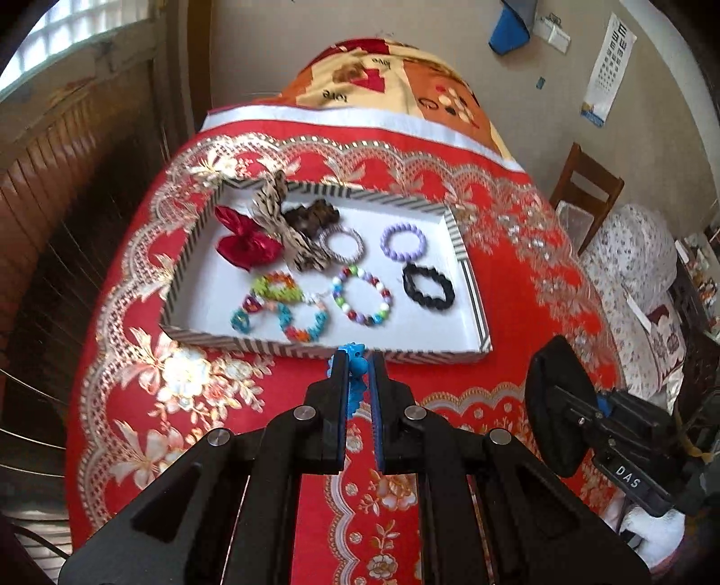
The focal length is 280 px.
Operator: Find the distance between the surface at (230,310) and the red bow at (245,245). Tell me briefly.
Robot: It's about 7.3 centimeters.
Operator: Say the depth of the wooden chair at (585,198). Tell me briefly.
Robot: 80.5 centimeters.
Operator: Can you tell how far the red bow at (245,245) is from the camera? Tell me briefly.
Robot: Roughly 28.7 centimeters from the viewpoint.
